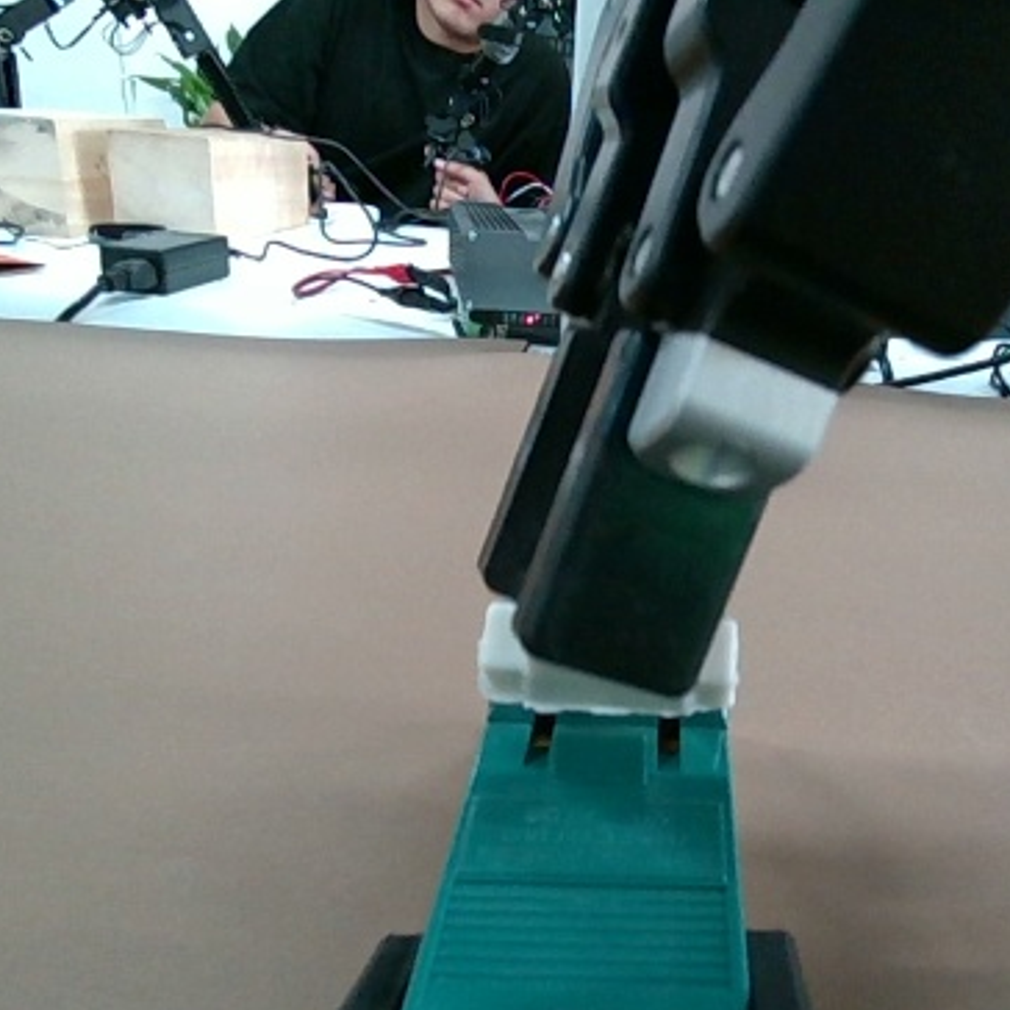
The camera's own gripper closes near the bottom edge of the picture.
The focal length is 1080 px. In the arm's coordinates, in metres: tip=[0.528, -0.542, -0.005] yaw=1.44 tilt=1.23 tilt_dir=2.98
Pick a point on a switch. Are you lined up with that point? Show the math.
Switch: pixel (586, 886)
Where the gripper would land, going straight down: (587, 993)
Gap right in the picture ≈ -0.002 m
Gap up in the picture ≈ -0.007 m (as if seen from straight overhead; perspective puts the point's pixel above the landing spot)
Picture right, in the arm's axes = (cos(yaw), sin(yaw)) = (cos(1.44), sin(1.44)) = (0.130, 0.991)
Picture up, in the arm's axes = (-sin(yaw), cos(yaw)) = (-0.991, 0.130)
Move = gap right × picture right + gap up × picture up = -0.002 × (0.130, 0.991) + (-0.007) × (-0.991, 0.130) = (0.007, -0.003) m
Target = tip + move = (0.528, -0.542) + (0.007, -0.003) = (0.535, -0.545) m
Distance to move = √(0.007² + (-0.003)²) = 0.008 m
Lined up (within 0.02 m)? 0.008 < 0.02, so yes
